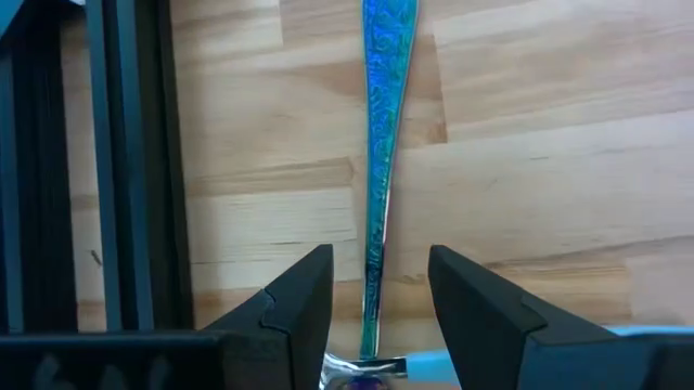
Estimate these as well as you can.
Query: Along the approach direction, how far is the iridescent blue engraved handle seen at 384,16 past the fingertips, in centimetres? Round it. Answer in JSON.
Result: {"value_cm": 4}
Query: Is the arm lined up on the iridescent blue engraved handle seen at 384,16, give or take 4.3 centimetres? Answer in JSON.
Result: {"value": false}
